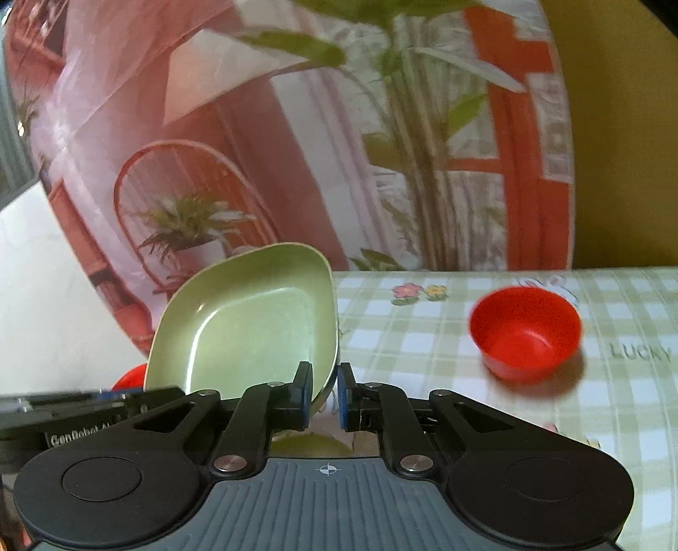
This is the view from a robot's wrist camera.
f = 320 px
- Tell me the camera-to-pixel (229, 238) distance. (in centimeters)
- 63.1 centimeters
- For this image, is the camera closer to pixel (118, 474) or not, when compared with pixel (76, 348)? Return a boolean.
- true
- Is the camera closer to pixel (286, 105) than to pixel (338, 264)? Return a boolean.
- true
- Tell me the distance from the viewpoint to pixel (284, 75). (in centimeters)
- 37.3 centimeters
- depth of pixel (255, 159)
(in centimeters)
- 48.3 centimeters
